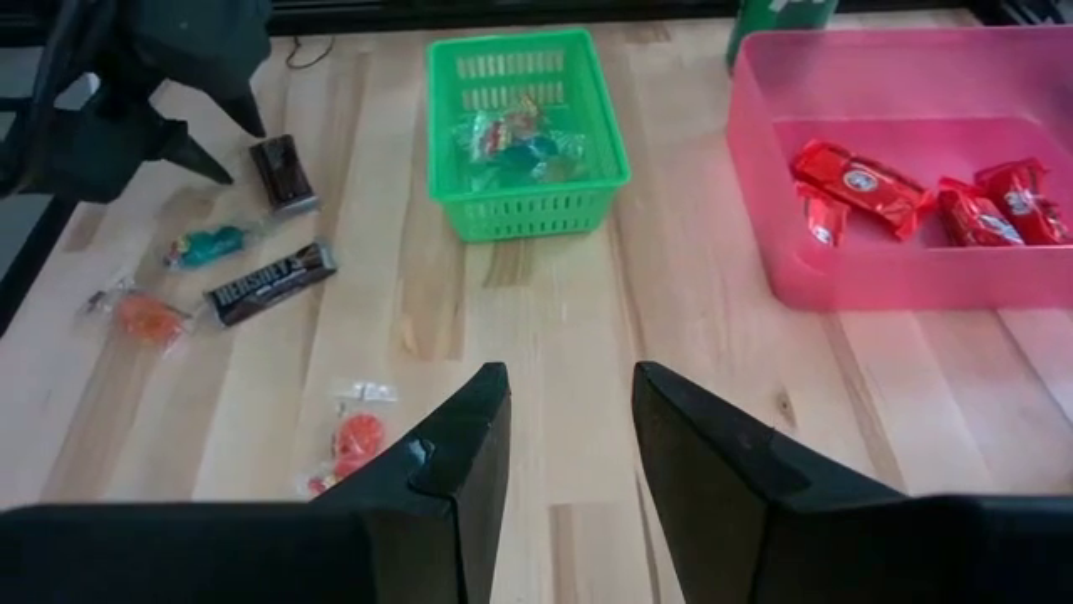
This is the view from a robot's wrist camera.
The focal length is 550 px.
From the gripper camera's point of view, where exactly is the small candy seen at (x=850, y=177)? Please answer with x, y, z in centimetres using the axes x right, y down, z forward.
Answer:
(20.7, -7.9, 35.2)
